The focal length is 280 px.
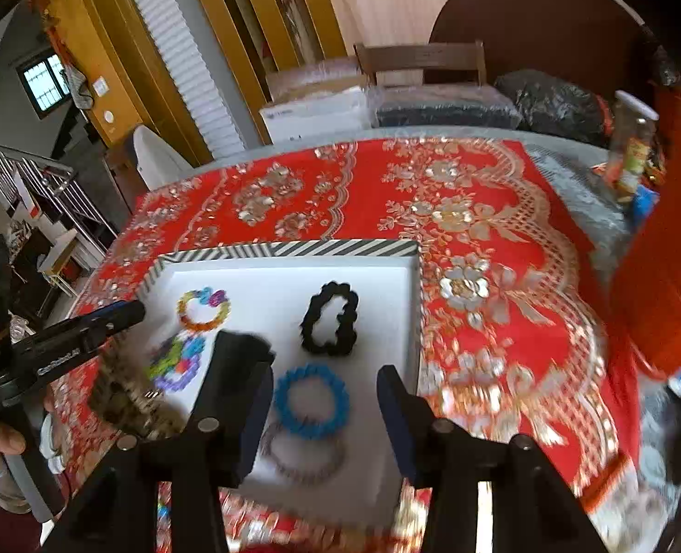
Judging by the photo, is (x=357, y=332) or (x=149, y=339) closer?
(x=357, y=332)

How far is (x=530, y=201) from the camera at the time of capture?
0.299m

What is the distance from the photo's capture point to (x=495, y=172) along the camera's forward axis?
350mm

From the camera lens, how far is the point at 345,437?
18.1 centimetres

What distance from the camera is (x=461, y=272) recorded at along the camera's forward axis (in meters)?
0.256

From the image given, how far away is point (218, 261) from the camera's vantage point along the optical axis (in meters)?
0.316

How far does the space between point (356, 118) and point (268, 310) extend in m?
0.499

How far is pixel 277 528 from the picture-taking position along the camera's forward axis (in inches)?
5.57

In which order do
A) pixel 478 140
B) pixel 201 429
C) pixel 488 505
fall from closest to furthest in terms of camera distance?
1. pixel 201 429
2. pixel 488 505
3. pixel 478 140

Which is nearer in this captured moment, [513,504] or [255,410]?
[513,504]

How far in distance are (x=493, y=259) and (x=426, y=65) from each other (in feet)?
2.415

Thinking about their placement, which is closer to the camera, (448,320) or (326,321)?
(448,320)

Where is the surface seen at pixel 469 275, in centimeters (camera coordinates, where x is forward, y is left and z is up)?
(25.1, -12.4, 0.2)

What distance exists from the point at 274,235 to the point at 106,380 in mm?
281

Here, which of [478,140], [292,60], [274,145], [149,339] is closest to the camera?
[149,339]

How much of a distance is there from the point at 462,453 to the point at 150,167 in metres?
1.325

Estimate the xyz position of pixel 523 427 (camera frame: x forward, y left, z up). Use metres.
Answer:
(0.155, -0.138, -0.107)

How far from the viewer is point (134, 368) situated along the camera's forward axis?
22.2cm

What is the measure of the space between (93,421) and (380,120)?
727 millimetres

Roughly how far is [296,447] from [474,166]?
42.0 centimetres

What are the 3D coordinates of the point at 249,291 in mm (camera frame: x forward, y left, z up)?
(293, 98, -15)

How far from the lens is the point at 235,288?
0.301 meters

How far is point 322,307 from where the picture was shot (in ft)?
0.853
